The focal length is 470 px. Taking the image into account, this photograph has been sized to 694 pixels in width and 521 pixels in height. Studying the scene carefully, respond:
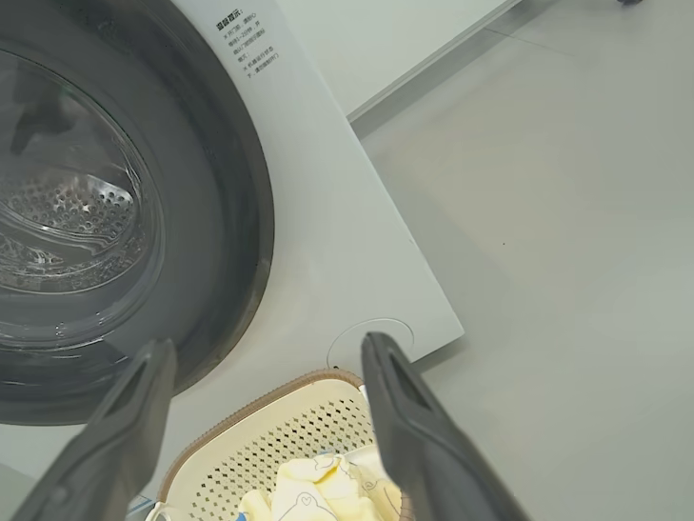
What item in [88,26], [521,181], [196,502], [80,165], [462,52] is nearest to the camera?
[88,26]

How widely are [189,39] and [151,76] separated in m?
0.04

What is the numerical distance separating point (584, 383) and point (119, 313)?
49.3 cm

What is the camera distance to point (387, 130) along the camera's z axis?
1117mm

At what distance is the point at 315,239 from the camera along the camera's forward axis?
0.47m

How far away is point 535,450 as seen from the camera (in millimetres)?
508

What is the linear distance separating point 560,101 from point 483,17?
31.6 centimetres

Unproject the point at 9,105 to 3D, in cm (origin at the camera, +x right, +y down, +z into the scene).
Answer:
(-26.9, -12.6, 34.9)

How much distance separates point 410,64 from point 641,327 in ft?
2.42

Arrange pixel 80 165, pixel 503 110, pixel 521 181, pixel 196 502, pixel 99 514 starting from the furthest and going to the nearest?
pixel 503 110 > pixel 521 181 > pixel 196 502 > pixel 80 165 > pixel 99 514

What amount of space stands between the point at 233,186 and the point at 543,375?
1.321 ft

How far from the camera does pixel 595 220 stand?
67.5 cm

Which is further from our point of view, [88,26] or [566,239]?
[566,239]

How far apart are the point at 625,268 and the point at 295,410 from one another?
419 millimetres

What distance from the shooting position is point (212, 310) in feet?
1.44

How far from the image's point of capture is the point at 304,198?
17.34 inches

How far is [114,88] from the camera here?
0.33 m

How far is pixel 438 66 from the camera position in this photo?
1.21 metres

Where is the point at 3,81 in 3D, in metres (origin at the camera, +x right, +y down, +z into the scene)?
(-0.260, -0.138, 0.332)

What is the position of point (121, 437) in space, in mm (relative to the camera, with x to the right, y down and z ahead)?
(-39, 31, 77)

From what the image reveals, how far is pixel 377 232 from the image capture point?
486mm

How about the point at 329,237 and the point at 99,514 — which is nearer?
the point at 99,514

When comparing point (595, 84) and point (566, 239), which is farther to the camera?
point (595, 84)
